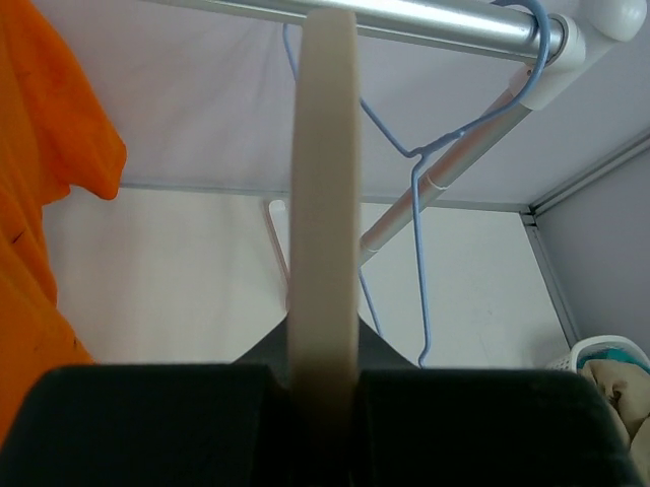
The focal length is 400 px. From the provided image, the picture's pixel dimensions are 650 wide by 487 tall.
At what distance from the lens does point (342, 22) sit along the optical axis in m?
0.068

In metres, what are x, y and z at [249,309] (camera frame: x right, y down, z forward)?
(-0.120, 0.096, 0.600)

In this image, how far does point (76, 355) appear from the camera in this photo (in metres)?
0.358

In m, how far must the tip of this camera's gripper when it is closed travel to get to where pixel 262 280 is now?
0.490

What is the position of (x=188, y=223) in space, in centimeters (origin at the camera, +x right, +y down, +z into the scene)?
(-22.1, -3.6, 62.3)

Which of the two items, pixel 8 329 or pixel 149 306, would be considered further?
pixel 149 306

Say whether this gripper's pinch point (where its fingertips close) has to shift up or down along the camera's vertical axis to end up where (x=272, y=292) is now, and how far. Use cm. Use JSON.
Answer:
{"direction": "down", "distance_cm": 5.5}

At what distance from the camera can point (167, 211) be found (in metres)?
0.619

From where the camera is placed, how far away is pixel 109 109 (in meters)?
0.473

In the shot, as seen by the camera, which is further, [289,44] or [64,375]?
[289,44]

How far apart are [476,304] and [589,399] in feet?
2.563

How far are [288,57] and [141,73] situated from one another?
0.165 m

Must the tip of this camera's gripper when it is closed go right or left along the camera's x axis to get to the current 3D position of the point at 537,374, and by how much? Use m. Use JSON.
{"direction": "right", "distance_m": 0.020}

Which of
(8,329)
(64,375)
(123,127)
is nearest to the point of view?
(64,375)

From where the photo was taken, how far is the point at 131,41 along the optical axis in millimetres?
399

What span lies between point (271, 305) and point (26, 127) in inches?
15.06

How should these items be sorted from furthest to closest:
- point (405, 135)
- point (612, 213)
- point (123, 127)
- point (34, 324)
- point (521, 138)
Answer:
1. point (612, 213)
2. point (521, 138)
3. point (405, 135)
4. point (123, 127)
5. point (34, 324)

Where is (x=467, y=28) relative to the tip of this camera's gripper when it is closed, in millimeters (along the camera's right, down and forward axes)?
(61, -110, 17)

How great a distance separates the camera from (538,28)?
0.587ft

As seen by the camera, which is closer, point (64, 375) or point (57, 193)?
point (64, 375)

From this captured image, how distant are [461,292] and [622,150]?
43.0cm

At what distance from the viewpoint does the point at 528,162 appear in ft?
2.532

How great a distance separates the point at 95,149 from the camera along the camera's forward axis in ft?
1.389

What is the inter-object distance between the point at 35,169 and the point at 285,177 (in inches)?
14.99

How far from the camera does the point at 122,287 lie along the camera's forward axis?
1.800 ft

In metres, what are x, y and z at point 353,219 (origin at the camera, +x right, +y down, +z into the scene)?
(0.004, -0.004, 0.060)

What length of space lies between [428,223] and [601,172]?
0.388 metres
